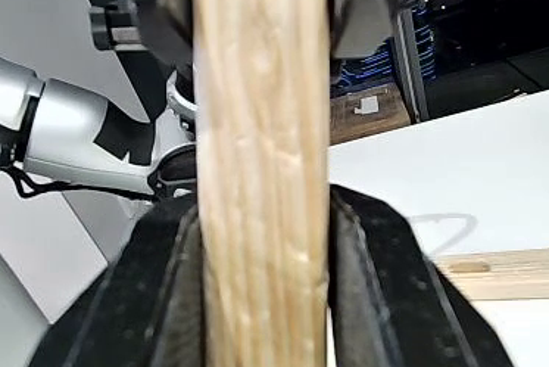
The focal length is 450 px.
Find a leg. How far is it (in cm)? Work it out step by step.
Position in the image: (255, 158)
Endpoints: (198, 144), (329, 141)
Size in pixels = √((329 − 198)² + (144 − 141)²) = 131 px
True size ≈ 2.2 cm
Distance = focal length × true size / size in pixels = 450 × 2.2 / 131 = 7.6 cm
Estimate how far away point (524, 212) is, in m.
0.423
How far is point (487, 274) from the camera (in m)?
0.376
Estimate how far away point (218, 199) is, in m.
0.076
